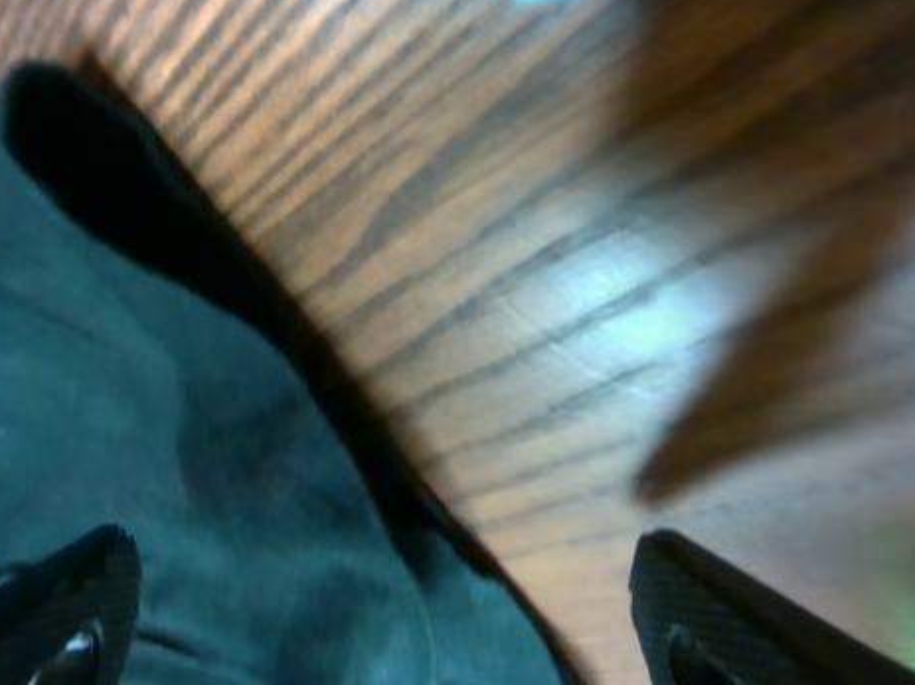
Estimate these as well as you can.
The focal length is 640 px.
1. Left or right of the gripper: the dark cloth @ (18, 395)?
Left, judging by the image.
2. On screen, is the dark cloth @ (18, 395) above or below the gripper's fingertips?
In the photo, the dark cloth @ (18, 395) is above the gripper's fingertips.
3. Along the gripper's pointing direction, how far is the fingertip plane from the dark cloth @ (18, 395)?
Looks like 0.028 metres.
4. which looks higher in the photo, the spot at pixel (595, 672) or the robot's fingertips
In the photo, the robot's fingertips appear higher than the spot at pixel (595, 672).
